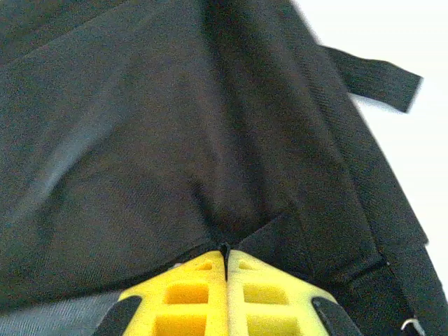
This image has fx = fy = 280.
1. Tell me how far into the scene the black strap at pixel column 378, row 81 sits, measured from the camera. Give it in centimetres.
16 centimetres
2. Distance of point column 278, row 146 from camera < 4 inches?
No
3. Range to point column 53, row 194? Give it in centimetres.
17 centimetres
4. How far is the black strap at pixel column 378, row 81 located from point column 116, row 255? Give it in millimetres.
186 millimetres
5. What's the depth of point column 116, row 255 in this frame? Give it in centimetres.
16 centimetres
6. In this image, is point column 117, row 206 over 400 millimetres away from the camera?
No
